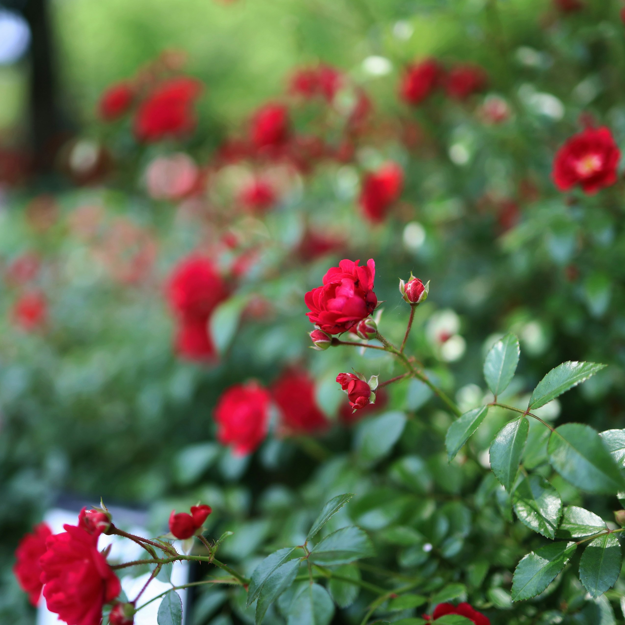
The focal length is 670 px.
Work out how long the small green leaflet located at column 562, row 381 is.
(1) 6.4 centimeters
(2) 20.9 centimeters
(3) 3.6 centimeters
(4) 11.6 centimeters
(3) 3.6 centimeters

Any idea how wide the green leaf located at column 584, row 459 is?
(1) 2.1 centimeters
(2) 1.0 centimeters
(1) 2.1 centimeters

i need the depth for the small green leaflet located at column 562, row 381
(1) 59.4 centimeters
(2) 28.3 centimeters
(2) 28.3 centimeters

